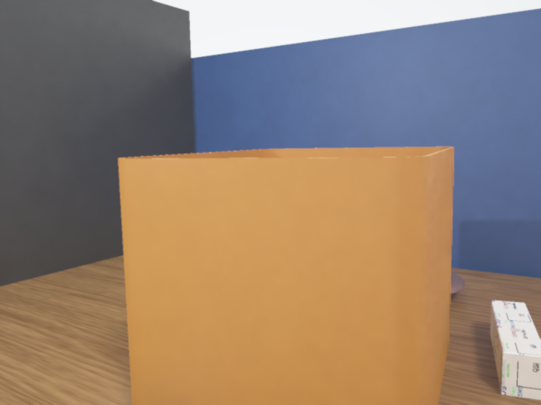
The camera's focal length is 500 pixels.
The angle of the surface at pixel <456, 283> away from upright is 64°.
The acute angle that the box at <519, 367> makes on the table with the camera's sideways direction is 70°.
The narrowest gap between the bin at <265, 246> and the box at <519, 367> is 5 cm.
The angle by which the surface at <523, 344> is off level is 0°.
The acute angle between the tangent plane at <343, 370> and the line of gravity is 0°.
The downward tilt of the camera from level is 7°.
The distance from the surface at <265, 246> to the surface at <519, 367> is 28 cm.
